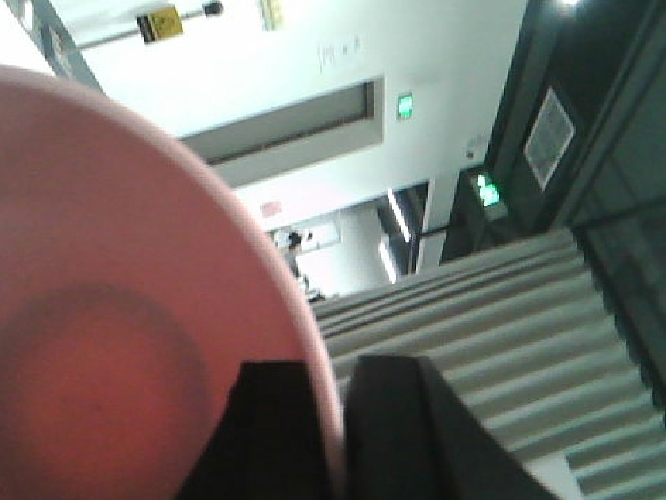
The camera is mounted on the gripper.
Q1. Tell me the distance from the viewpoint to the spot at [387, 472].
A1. The depth is 8.5 centimetres.

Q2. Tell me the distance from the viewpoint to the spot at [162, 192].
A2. The depth is 14.1 centimetres.

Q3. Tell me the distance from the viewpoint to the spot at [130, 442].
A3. The depth is 16.4 centimetres.

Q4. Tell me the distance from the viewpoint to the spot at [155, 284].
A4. The depth is 16.2 centimetres.

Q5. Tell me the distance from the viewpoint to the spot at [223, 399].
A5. The depth is 16.0 centimetres.

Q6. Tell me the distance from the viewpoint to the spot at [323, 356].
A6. The depth is 10.3 centimetres.

